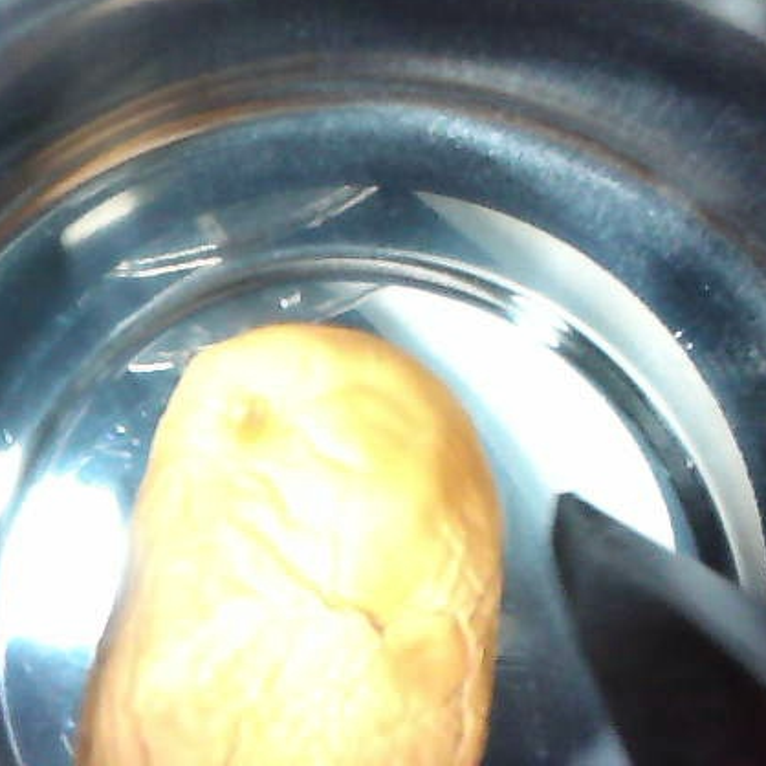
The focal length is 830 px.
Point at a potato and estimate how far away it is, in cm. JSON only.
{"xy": [306, 609], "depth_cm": 9.3}
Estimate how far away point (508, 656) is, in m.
0.166
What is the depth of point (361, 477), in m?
0.099
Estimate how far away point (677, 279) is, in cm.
14.4
